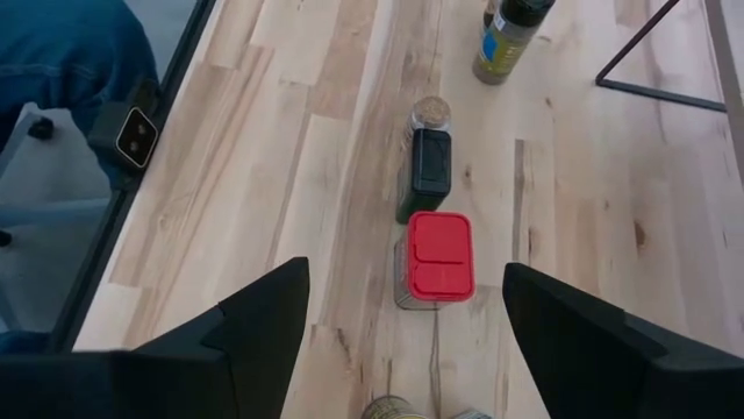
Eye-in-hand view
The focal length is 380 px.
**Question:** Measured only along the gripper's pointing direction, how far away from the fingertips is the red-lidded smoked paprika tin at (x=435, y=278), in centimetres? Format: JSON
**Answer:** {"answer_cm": 13.9}

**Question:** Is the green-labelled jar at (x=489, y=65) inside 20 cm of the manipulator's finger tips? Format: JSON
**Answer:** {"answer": false}

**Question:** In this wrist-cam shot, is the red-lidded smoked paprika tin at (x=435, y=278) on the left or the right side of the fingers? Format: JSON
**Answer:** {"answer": "right"}

